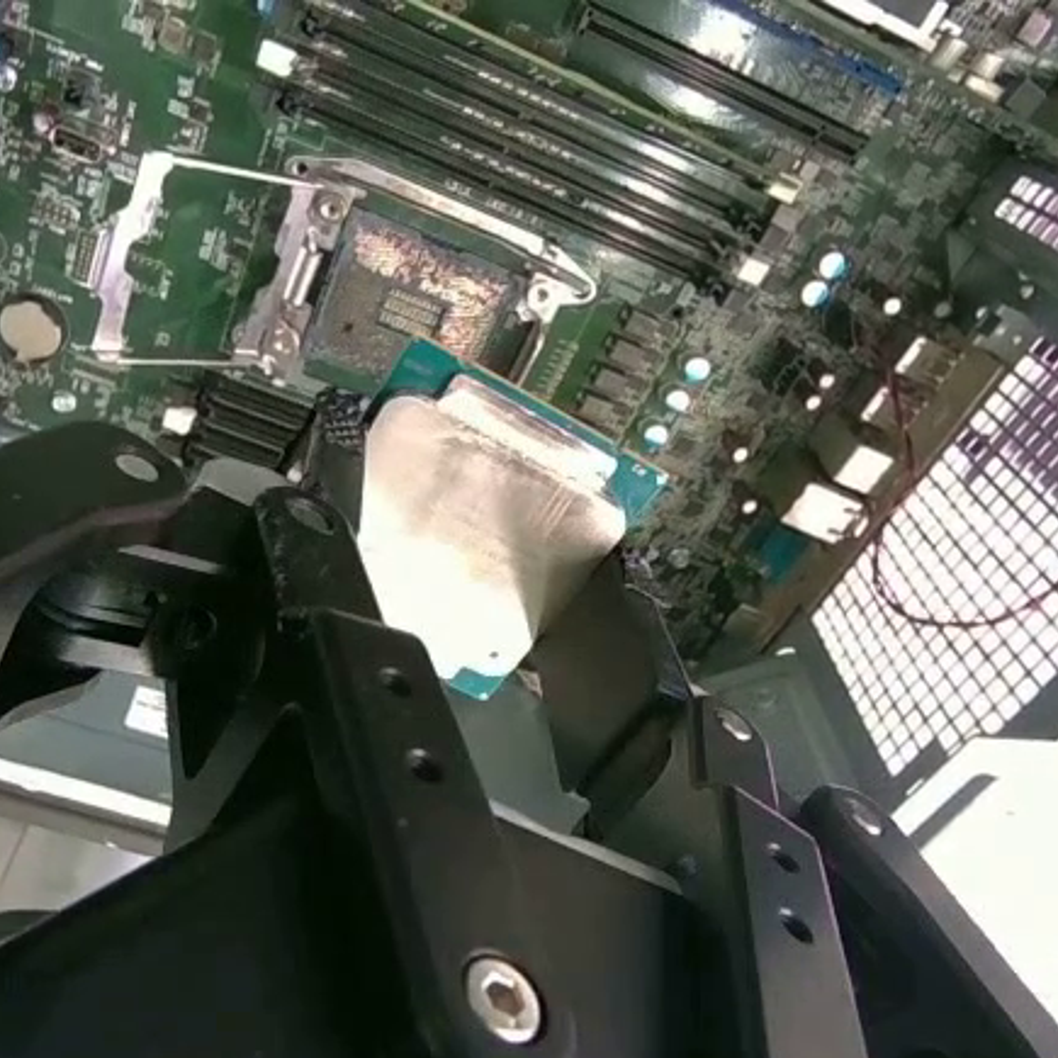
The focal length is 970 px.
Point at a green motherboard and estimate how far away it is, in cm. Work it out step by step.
Position in the image: (667, 212)
Edge pixels: (0, 70), (879, 372)
Size in pixels = sqrt((879 - 0)**2 + (372 - 70)**2) = 929 px
Actual size ~ 28.2 cm
Depth = focal length * actual size / size in pixels = 970 * 28.2 / 929 = 29.4 cm
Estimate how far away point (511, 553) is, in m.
0.143
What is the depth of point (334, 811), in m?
0.076
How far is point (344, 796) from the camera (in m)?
0.075
